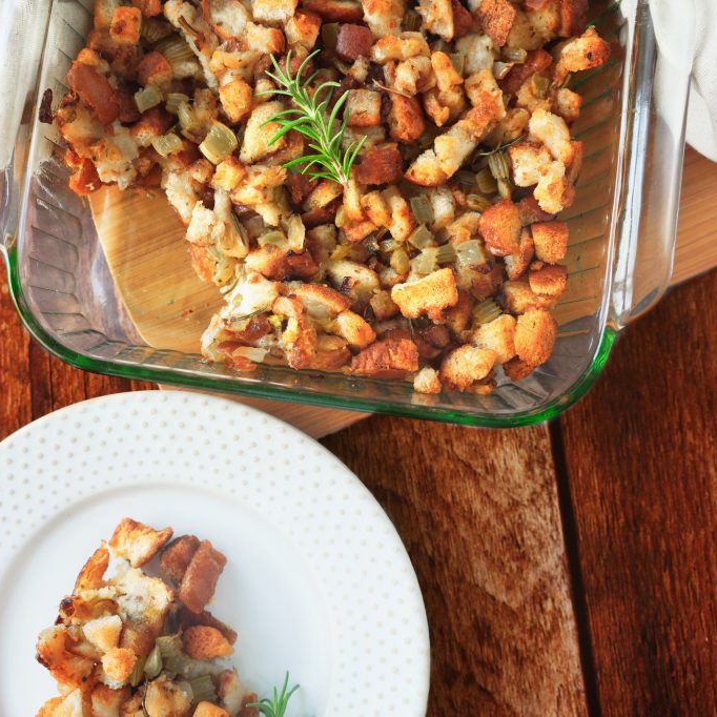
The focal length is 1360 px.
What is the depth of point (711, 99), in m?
0.479
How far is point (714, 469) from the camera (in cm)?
55.0
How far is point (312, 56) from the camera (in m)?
0.466
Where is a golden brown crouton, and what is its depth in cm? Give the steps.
Pixel: (201, 577)
Endpoints: (189, 611), (211, 544)
Size in the image = √((211 − 189)² + (611 − 544)²) = 71 px
Real size ≈ 2.7 cm
Distance from the camera = focal length × real size ÷ size in the image = 1360 × 2.7 ÷ 71 = 51.7 cm
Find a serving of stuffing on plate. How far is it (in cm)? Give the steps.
Pixel: (144, 634)
Endpoints: (119, 716), (170, 529)
Size in the image = √((170 − 119)² + (716 − 529)²) = 194 px
Real size ≈ 7.4 cm
Distance from the camera = focal length × real size ÷ size in the image = 1360 × 7.4 ÷ 194 = 51.9 cm
